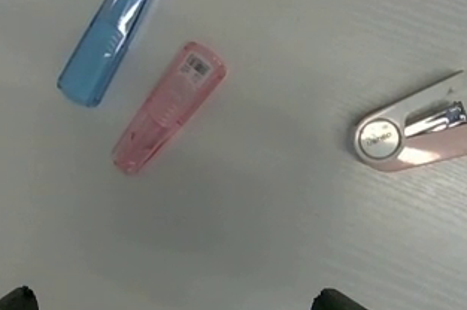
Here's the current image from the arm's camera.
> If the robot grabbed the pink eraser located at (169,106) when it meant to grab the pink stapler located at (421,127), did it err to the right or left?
left
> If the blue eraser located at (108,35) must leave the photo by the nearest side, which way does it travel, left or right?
left
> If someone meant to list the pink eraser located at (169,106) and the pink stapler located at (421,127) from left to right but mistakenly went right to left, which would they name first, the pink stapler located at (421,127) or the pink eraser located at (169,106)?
the pink stapler
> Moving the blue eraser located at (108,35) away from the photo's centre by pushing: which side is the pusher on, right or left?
right
